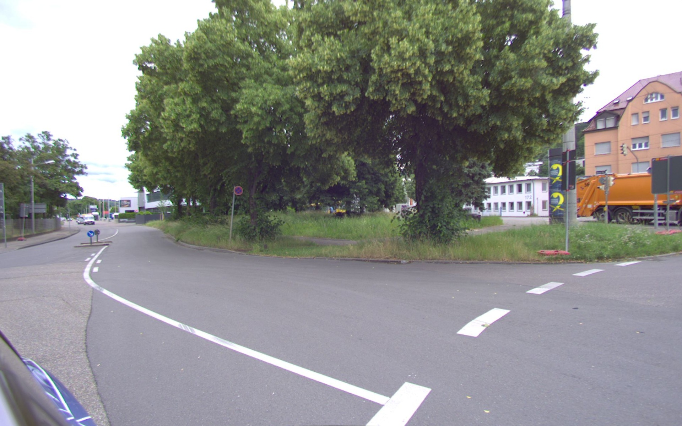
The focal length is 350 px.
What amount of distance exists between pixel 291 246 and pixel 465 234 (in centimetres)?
842

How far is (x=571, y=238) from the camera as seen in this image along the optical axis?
14.1m

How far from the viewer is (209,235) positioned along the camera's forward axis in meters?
19.6

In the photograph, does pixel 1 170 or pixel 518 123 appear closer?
pixel 518 123

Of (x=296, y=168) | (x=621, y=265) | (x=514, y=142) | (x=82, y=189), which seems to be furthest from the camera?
(x=82, y=189)

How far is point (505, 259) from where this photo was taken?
11017 millimetres

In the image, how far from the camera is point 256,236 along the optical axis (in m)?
17.6

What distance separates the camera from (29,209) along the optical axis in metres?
39.3

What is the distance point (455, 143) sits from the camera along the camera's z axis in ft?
43.3

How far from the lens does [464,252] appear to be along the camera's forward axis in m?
11.7

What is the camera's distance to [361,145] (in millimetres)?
16308

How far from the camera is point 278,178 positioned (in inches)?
739

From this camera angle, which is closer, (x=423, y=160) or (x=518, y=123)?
(x=518, y=123)

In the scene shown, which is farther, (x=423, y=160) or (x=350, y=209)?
(x=350, y=209)

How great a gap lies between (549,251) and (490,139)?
167 inches

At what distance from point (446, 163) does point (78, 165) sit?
62270 millimetres

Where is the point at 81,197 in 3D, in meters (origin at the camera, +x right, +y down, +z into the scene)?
(-38.92, -2.08, 54.33)

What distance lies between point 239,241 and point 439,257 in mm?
9958

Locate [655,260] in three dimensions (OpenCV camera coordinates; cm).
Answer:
(972, 144, 1078)

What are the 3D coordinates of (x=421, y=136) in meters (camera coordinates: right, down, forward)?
(3.19, -2.73, 13.16)

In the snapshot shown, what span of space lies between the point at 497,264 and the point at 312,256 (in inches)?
246

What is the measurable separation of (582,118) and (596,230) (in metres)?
5.58

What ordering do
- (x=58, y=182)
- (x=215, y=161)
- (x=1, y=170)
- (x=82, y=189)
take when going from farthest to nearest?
(x=82, y=189), (x=58, y=182), (x=1, y=170), (x=215, y=161)
